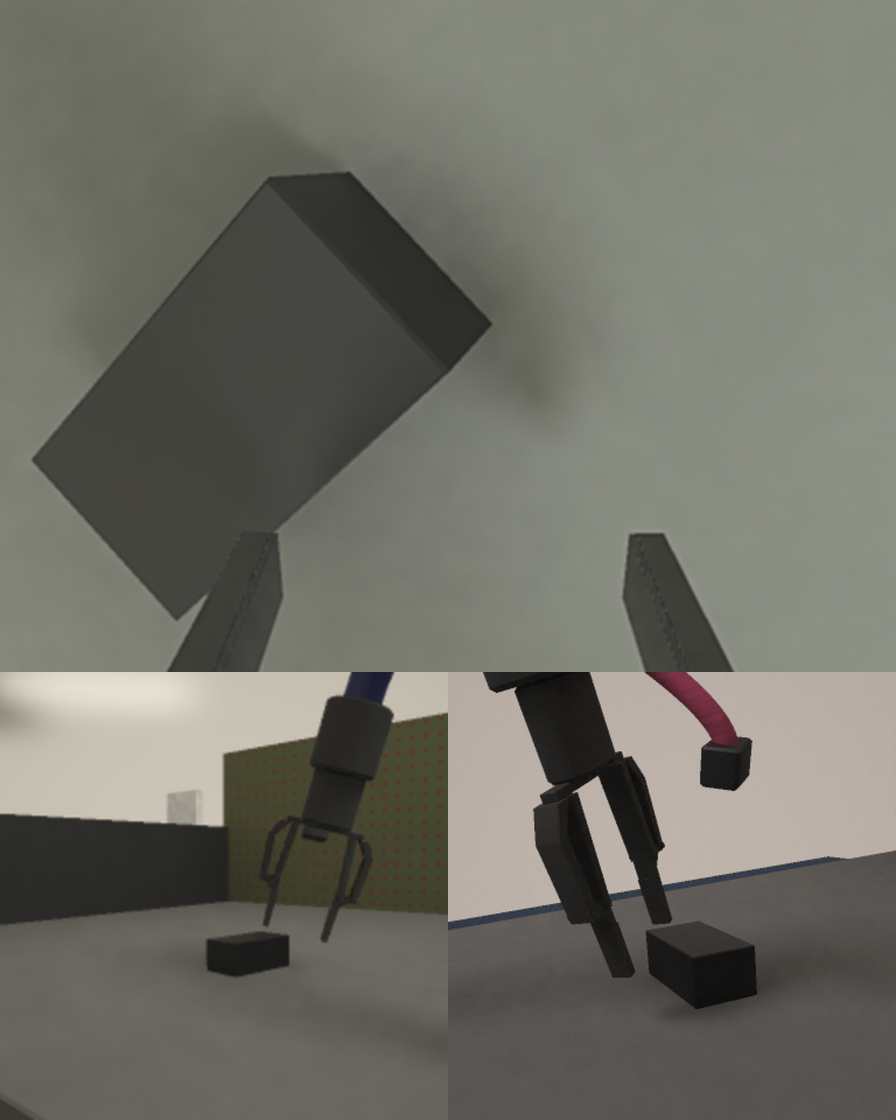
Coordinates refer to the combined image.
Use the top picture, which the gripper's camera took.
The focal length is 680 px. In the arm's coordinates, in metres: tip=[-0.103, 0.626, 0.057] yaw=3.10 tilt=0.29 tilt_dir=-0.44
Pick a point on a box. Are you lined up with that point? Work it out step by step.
Box: pixel (258, 380)
Going straight down, the gripper lands at: (504, 458)
Offset right in the image: about -0.043 m
Offset up in the image: about 0.029 m
Image right, in the arm's axes = (cos(yaw), sin(yaw)) = (cos(3.10), sin(3.10)) = (-0.999, 0.042)
Image up, in the arm's axes = (-sin(yaw), cos(yaw)) = (-0.042, -0.999)
Move = offset right * image right + offset up * image up = -0.043 * (-0.999, 0.042) + 0.029 * (-0.042, -0.999) = (0.042, -0.031) m
Target = tip + move = (-0.103, 0.626) + (0.042, -0.031) = (-0.061, 0.595) m
Length of the move = sqrt(0.042^2 + (-0.031)^2) = 0.052 m
Lined up (within 0.02 m)? 0.052 >= 0.02, so no
